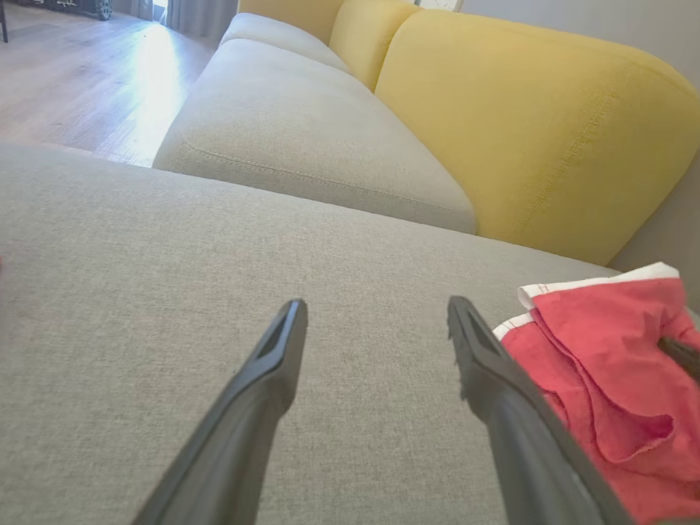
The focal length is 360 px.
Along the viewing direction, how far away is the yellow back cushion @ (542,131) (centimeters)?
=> About 61.7 centimeters.
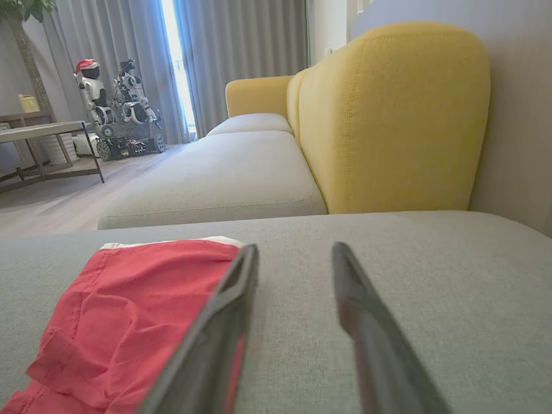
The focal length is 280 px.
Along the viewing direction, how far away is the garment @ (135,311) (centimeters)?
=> About 21.7 centimeters.
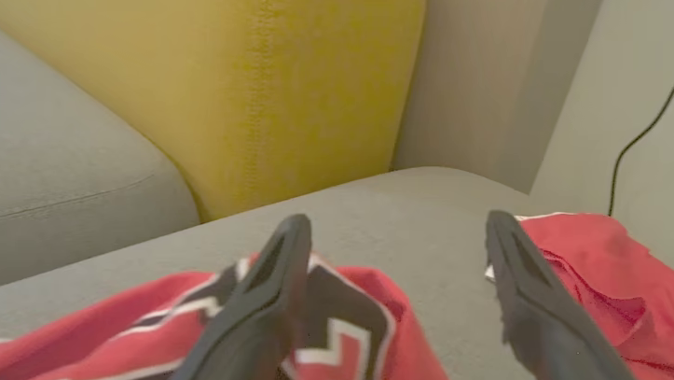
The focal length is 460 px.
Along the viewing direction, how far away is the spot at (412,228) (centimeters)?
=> About 41.9 centimeters.
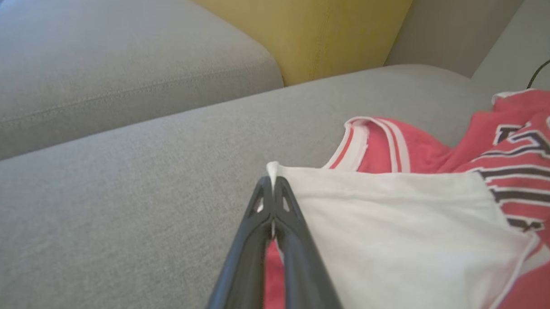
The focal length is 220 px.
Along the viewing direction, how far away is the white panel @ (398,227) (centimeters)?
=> About 12.5 centimeters.
